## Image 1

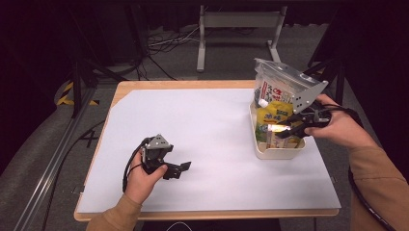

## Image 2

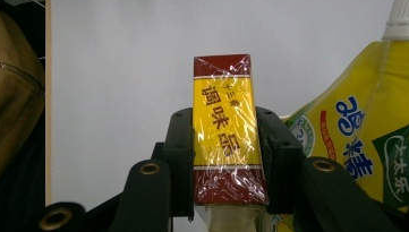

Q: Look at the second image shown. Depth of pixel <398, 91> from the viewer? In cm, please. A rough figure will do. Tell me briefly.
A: The range from the camera to pixel <398, 91> is 10 cm.
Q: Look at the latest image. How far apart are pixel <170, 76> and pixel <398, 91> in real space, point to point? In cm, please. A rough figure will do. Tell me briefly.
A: In the real scene, pixel <170, 76> and pixel <398, 91> are separated by 23 cm, point to point.
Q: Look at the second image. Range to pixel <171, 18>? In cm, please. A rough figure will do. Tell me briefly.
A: Pixel <171, 18> is at a depth of 32 cm.
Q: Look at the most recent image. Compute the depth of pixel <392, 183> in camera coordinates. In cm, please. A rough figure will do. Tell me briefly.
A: Seen from the camera, pixel <392, 183> lies at a depth of 10 cm.
